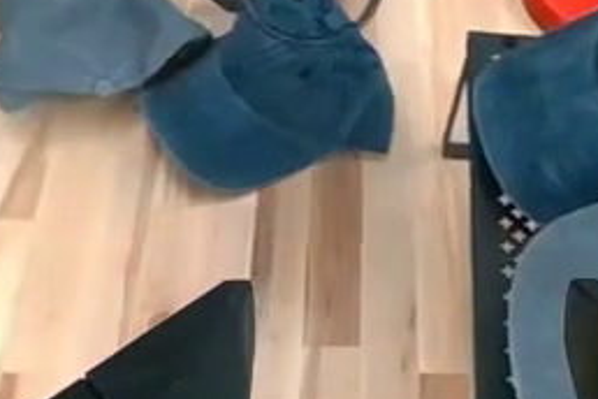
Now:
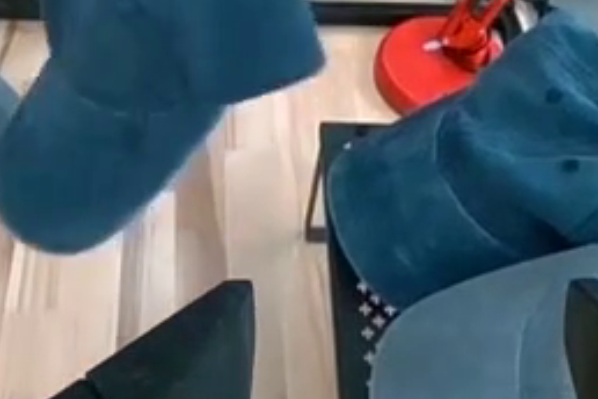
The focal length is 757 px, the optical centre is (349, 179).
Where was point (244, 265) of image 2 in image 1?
[378, 172]
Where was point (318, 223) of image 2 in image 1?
[458, 138]
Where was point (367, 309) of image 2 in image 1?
[508, 223]
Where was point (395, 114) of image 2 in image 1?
[541, 30]
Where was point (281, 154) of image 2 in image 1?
[421, 67]
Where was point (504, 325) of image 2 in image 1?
out of view
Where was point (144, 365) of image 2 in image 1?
on the gripper
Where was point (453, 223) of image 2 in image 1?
out of view
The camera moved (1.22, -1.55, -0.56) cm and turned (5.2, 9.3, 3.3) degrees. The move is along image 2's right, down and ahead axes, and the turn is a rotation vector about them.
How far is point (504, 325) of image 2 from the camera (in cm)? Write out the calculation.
Same point in image 1: out of view, so can't triangulate
Depth by eye ≈ 38.3 cm
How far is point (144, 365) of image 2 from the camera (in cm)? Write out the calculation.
Same point in image 1: it moves with the camera, so can't triangulate
Depth by eye ≈ 7.7 cm
